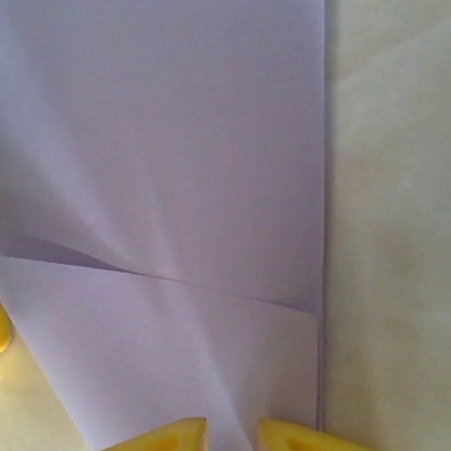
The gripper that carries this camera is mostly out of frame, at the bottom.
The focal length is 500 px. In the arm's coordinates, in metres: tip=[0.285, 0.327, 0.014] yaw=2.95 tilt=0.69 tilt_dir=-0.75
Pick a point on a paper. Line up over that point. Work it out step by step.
Paper: pixel (148, 247)
Where the gripper would land: (248, 433)
Offset right in the picture ≈ -0.024 m
Offset up in the picture ≈ 0.035 m
Picture right, in the arm's axes = (cos(yaw), sin(yaw)) = (cos(2.95), sin(2.95)) = (-0.982, 0.190)
Picture up, in the arm's axes = (-sin(yaw), cos(yaw)) = (-0.190, -0.982)
Move = offset right × picture right + offset up × picture up = -0.024 × (-0.982, 0.190) + 0.035 × (-0.190, -0.982) = (0.017, -0.039) m
New position = tip + move = (0.285, 0.327) + (0.017, -0.039) = (0.302, 0.288) m
Length of the move = √(0.017² + (-0.039)²) = 0.043 m
Lined up before moving (within 0.02 m)? 0.043 ≥ 0.02, so no
